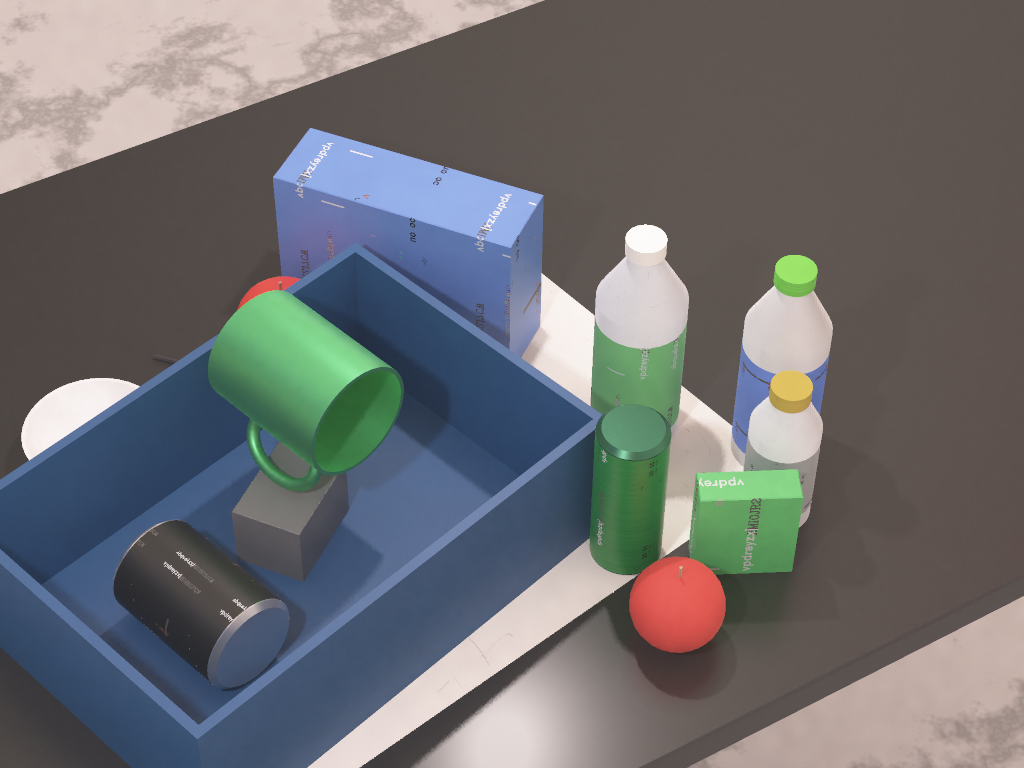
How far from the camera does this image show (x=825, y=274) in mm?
1886

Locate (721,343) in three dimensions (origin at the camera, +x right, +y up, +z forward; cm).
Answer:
(16.8, 3.3, 183.0)

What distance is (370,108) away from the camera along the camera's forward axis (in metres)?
2.028

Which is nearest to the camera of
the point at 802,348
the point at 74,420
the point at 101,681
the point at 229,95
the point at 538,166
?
the point at 101,681

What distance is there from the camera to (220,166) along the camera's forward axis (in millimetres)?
1973

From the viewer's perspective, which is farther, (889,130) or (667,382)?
(889,130)

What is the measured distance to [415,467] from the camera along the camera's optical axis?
1.732 m

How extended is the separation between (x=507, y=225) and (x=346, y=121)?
1.157 ft

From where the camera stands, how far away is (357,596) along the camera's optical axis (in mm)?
1646

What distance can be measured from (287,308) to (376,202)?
0.515 ft

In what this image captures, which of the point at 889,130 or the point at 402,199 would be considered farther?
the point at 889,130

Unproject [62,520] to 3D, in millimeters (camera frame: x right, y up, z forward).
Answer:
(-321, -98, 1629)

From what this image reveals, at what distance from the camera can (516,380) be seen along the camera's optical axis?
165.6 cm

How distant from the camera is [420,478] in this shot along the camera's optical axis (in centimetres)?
172.4

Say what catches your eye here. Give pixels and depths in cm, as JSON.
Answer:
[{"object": "box", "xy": [416, 229], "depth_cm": 172.5}, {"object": "bottle", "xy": [787, 433], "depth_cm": 162.3}]

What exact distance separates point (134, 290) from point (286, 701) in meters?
0.507

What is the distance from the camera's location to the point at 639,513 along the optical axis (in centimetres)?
161.1

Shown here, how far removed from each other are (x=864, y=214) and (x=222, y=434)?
1.938 ft
